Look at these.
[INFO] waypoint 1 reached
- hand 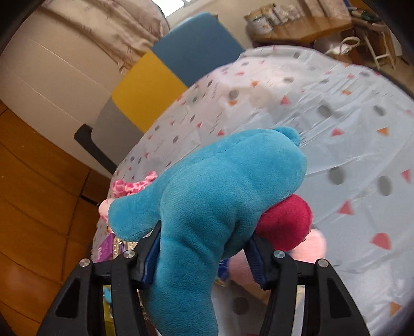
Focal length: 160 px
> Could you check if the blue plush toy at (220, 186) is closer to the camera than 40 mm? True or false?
False.
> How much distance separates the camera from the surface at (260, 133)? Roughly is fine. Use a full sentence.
The distance between the lens and the surface at (260, 133) is 111 mm.
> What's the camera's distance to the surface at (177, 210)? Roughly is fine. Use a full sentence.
Looking through the camera, the surface at (177, 210) is about 84 mm away.
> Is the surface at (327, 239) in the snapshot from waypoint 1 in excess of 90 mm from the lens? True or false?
True.
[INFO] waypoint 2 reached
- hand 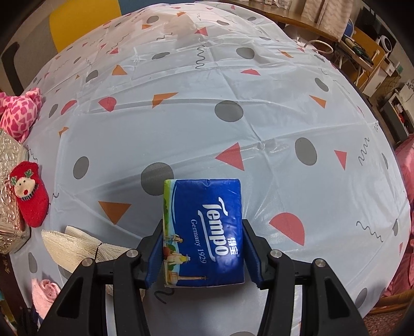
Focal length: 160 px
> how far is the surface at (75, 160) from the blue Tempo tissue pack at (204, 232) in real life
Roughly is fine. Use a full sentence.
As the crow flies, the blue Tempo tissue pack at (204, 232) to the surface at (75, 160) is 174 mm.
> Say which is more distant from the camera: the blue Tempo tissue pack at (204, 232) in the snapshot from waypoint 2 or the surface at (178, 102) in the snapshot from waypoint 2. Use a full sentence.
Of the blue Tempo tissue pack at (204, 232) in the snapshot from waypoint 2 and the surface at (178, 102) in the snapshot from waypoint 2, the one sitting further away is the surface at (178, 102) in the snapshot from waypoint 2.
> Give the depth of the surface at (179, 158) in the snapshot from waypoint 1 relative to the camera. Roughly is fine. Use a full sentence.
The camera sees the surface at (179, 158) in the snapshot from waypoint 1 at a depth of 492 mm.
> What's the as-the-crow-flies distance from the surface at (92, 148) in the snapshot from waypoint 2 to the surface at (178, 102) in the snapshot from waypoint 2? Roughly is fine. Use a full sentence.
The distance of the surface at (92, 148) in the snapshot from waypoint 2 from the surface at (178, 102) in the snapshot from waypoint 2 is about 115 mm.
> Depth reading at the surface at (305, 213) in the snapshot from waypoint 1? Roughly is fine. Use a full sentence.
The surface at (305, 213) in the snapshot from waypoint 1 sits 92 mm from the camera.
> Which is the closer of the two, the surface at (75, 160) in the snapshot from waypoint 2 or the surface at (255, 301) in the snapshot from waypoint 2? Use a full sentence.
Measured from the camera, the closer of the surface at (75, 160) in the snapshot from waypoint 2 and the surface at (255, 301) in the snapshot from waypoint 2 is the surface at (255, 301) in the snapshot from waypoint 2.
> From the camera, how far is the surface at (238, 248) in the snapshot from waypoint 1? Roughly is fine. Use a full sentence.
The surface at (238, 248) in the snapshot from waypoint 1 lies at roughly 92 mm from the camera.
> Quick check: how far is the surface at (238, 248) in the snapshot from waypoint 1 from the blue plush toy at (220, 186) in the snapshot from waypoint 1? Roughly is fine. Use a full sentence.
The surface at (238, 248) in the snapshot from waypoint 1 and the blue plush toy at (220, 186) in the snapshot from waypoint 1 are 42 mm apart.
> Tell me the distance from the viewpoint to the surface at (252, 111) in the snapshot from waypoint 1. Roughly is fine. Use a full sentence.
The camera is separated from the surface at (252, 111) in the snapshot from waypoint 1 by 351 mm.
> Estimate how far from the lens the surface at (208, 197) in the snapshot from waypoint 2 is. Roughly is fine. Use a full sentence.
Looking through the camera, the surface at (208, 197) in the snapshot from waypoint 2 is about 104 mm away.
